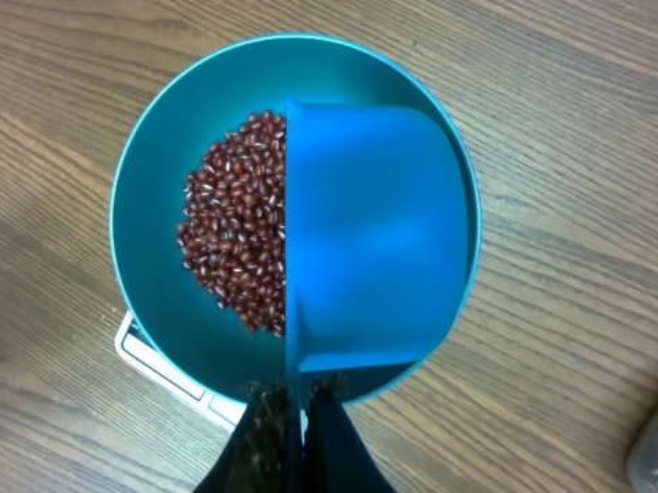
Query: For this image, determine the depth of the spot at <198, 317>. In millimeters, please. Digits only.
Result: 239
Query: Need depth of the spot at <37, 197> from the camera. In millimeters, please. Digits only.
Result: 315
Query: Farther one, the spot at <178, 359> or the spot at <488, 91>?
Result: spot at <488, 91>
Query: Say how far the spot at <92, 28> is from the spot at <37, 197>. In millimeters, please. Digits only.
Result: 129
